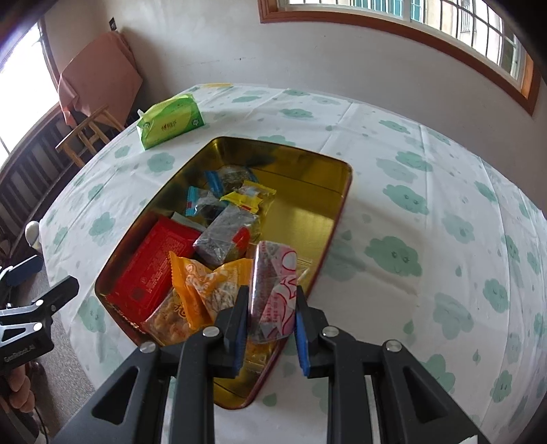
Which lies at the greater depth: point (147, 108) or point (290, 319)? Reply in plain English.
Point (147, 108) is the more distant one.
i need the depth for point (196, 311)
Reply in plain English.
Roughly 5.2 inches from the viewpoint.
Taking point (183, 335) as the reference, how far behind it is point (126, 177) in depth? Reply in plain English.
My estimate is 6.8 inches.
